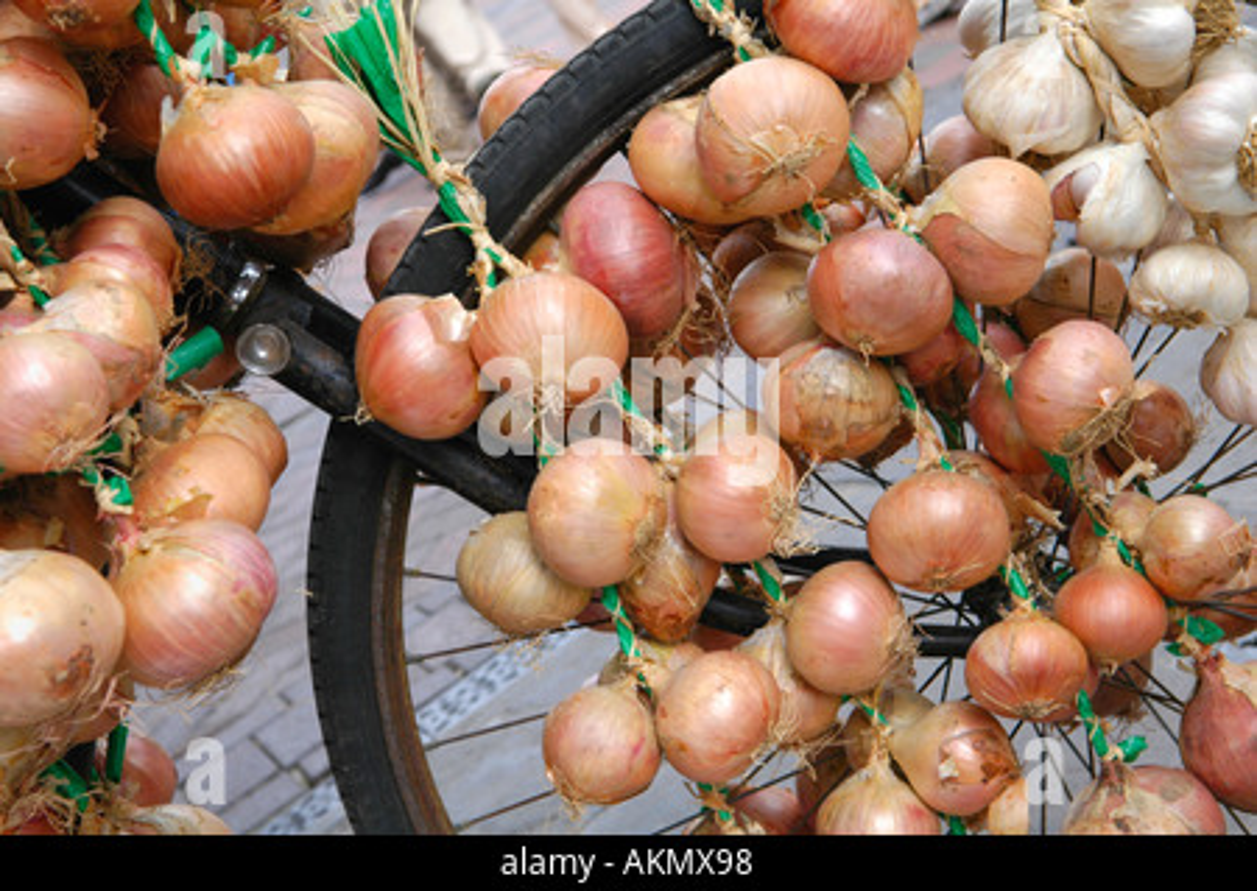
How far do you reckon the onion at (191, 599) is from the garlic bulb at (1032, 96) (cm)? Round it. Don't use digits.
forty-two centimetres

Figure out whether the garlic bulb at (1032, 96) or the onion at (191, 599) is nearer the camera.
the onion

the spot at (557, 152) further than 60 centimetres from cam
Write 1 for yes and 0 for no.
1

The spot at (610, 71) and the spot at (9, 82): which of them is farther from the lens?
the spot at (610, 71)

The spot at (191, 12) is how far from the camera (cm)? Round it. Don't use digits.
seventy-eight centimetres

